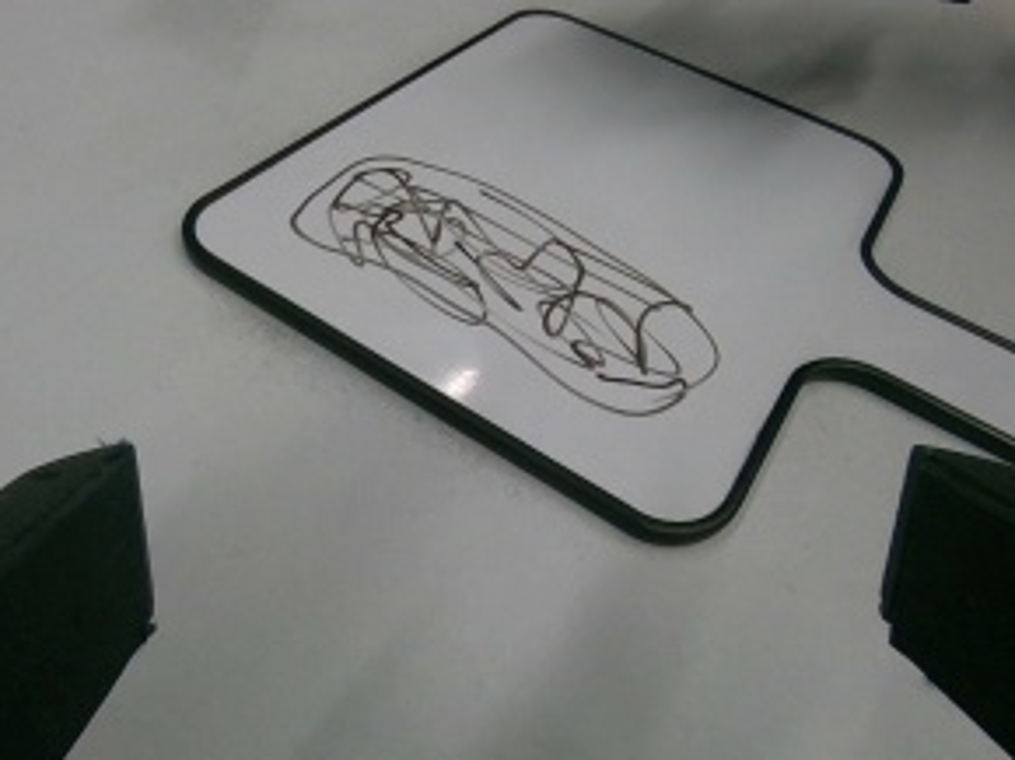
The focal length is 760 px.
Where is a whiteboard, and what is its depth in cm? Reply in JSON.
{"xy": [568, 236], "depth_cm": 22.4}
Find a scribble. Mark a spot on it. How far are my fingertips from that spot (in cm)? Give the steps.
Where the fingertips would meet: at (513, 471), depth ≈ 11.4 cm
Scribble: at (491, 260), depth ≈ 21.3 cm
Ahead = object depth - fingertip depth = 21.3 - 11.4 = 9.9 cm
Right of the fingertips ≈ 0.2 cm
Down from the fingertips ≈ -5.2 cm
Straight-line distance = sqrt(ahead^2 + right^2 + down^2) = sqrt(9.9^2 + 0.2^2 + (-5.2)^2) = 11.2 cm
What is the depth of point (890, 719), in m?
0.148
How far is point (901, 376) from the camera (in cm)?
20.2
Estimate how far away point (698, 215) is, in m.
0.238
